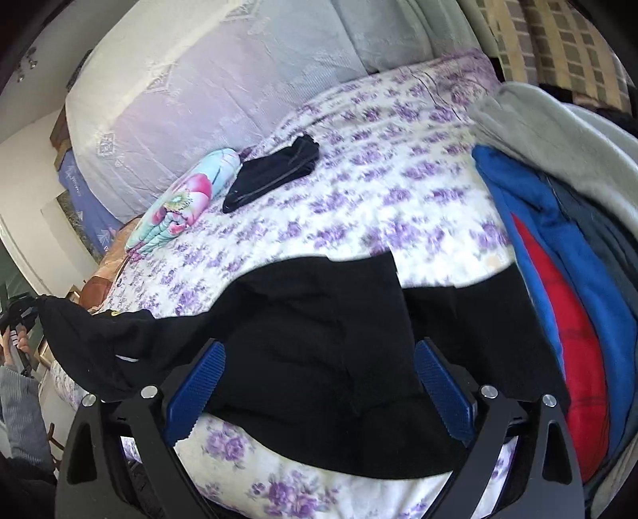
If I'm looking through this camera, how far away is the bed at 398,199?
[A] 12.1 inches
[B] 26.2 inches
[C] 56.7 inches
[D] 123.0 inches
[A] 12.1 inches
Please determine how far apart point 226,94 and the bed at 398,199 are.
[A] 21.6 inches
[B] 14.0 inches
[C] 33.4 inches
[C] 33.4 inches
closer one? point 310,469 / point 339,371
[A] point 339,371
[B] point 310,469
[B] point 310,469
